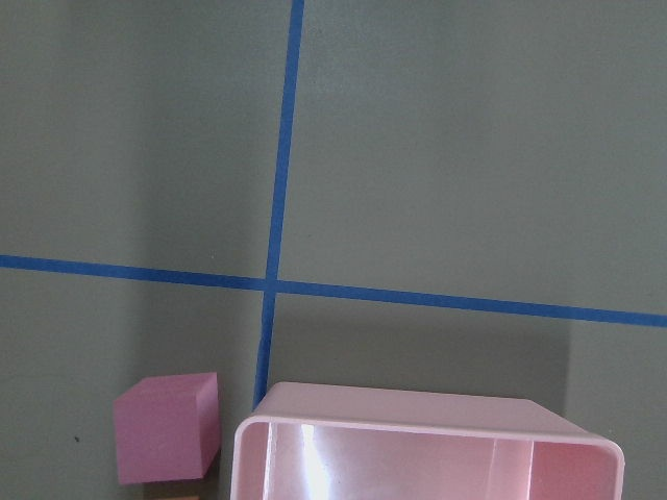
Does pixel (124, 266) fall at a range of less than 200 millimetres from the camera?
nope
How far is pixel (387, 272) from me, looking through this camera in mm? A rough figure will do.
402
What depth does the camera see pixel (423, 108) at in mm? A rough figure will do.
398
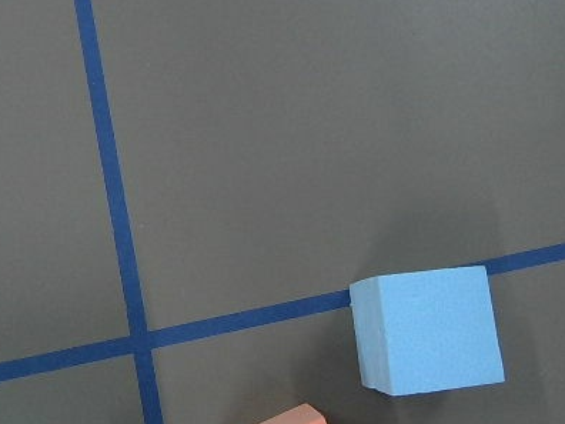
Does pixel (123, 399) fall at a range of less than 600 millimetres from the camera?
yep
How far is pixel (277, 142) from me, looking through this camera in mm? A rough figure will do.
407
What depth does the camera see pixel (27, 284) at in mm? A rough figure will do.
375
